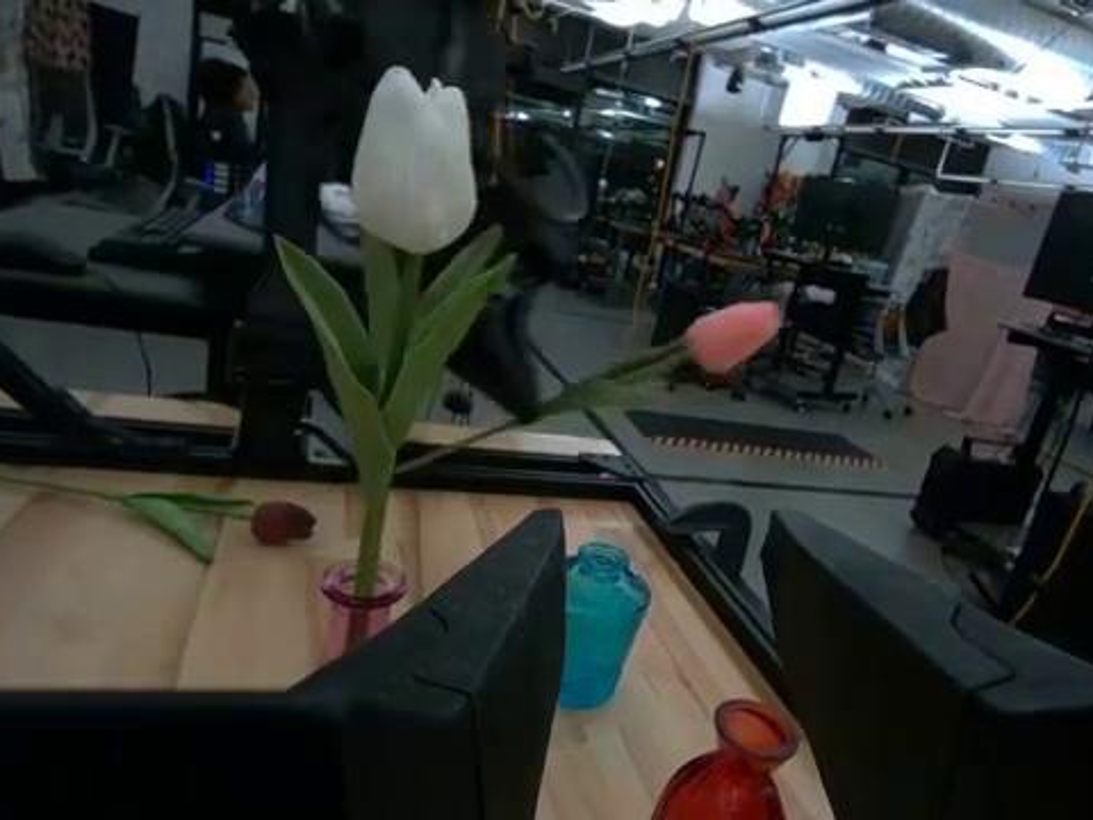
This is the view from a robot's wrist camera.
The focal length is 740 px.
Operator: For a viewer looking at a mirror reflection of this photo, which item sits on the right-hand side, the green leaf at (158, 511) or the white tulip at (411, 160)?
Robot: The green leaf
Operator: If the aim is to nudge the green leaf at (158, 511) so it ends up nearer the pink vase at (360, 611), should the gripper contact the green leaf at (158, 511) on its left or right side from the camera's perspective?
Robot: Left
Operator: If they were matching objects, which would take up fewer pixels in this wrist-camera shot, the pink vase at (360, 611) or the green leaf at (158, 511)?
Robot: The green leaf
